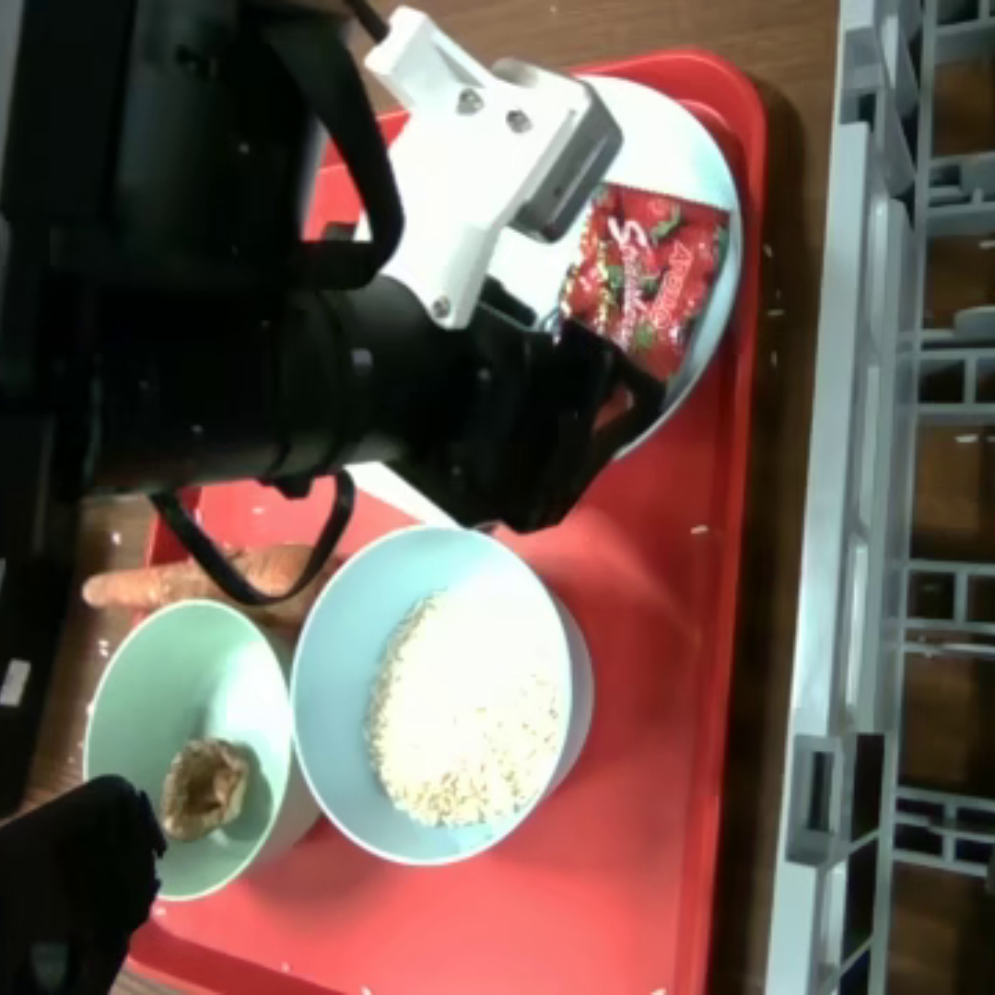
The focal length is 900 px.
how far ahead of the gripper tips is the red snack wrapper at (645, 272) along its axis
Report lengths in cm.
28.4 centimeters
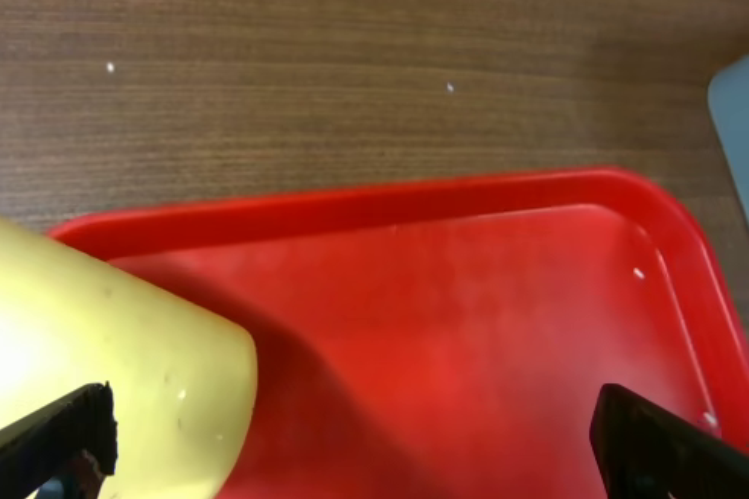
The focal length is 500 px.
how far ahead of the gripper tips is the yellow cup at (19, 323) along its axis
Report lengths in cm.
1.6 centimeters
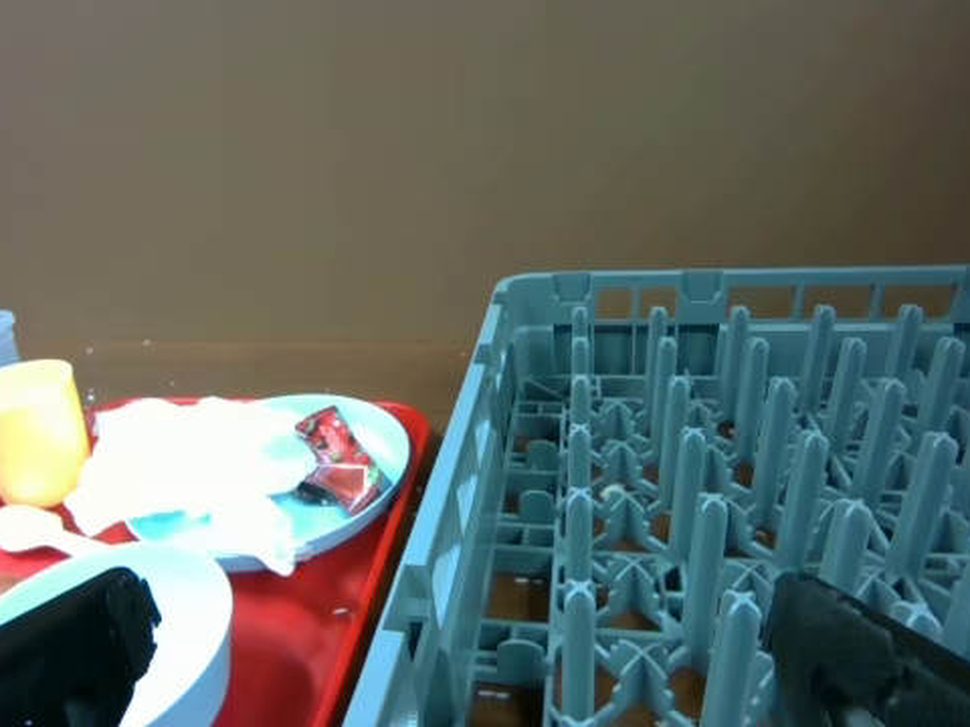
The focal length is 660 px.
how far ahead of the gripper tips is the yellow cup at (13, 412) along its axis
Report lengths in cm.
27.6 centimeters
